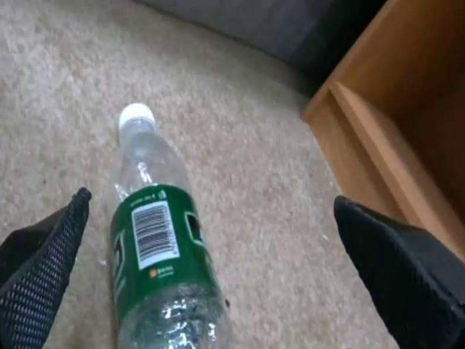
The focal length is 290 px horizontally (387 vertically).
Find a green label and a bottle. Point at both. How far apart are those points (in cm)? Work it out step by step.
Green label: pixel (158, 249), depth ≈ 15.5 cm
Bottle: pixel (174, 339), depth ≈ 14.3 cm
Difference across the image ≈ 3.3 cm
Depth difference = 15.5 − 14.3 = 1.2 cm
Total distance = √(difference across the image² + depth difference²) = √(3.3² + 1.2²) = 3.5 cm
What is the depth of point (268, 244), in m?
0.296
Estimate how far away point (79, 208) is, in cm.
10.9
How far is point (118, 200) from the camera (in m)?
0.188
